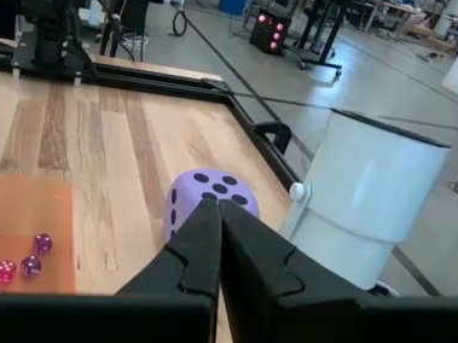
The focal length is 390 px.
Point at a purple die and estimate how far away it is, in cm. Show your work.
Location: (199, 184)
Endpoints: (166, 209), (247, 186)
Size in the image = sqrt((247 - 166)^2 + (209 - 186)^2) = 84 px
True size: about 9.1 cm
Distance from the camera = focal length * true size / size in the image = 390 * 9.1 / 84 = 42.2 cm
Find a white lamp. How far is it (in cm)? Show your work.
Location: (377, 163)
Endpoints: (310, 170), (413, 221)
Size in the image = sqrt((413 - 310)^2 + (221 - 170)^2) = 115 px
True size: about 10.0 cm
Distance from the camera = focal length * true size / size in the image = 390 * 10.0 / 115 = 33.9 cm
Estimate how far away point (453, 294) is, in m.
1.87
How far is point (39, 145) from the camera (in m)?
0.53
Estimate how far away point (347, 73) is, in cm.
494.6
